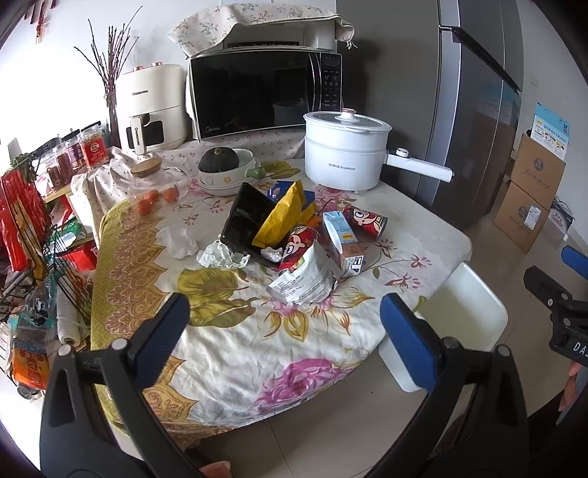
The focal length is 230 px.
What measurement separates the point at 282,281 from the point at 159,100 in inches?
24.33

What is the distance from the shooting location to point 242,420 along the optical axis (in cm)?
22.5

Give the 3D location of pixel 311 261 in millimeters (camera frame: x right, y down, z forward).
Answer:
(36, 39, 293)

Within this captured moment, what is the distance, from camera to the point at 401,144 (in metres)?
0.64

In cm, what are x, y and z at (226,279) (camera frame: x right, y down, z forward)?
(-9.3, 7.7, 35.2)

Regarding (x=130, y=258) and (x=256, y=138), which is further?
(x=256, y=138)

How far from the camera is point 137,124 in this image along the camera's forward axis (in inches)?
18.73

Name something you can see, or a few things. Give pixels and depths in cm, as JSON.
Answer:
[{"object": "desk", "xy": [235, 342], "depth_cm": 26.6}]

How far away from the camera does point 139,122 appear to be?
475 mm

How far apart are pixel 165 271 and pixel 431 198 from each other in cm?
72.5

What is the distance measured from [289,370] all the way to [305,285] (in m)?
0.12

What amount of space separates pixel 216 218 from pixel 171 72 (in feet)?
1.57

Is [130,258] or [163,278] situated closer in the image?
[163,278]

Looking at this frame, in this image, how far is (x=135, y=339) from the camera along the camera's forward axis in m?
0.07

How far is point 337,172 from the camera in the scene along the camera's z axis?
51.9cm

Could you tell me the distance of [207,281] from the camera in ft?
1.14

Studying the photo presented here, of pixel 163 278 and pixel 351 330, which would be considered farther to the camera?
pixel 163 278

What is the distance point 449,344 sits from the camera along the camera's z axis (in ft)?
0.21
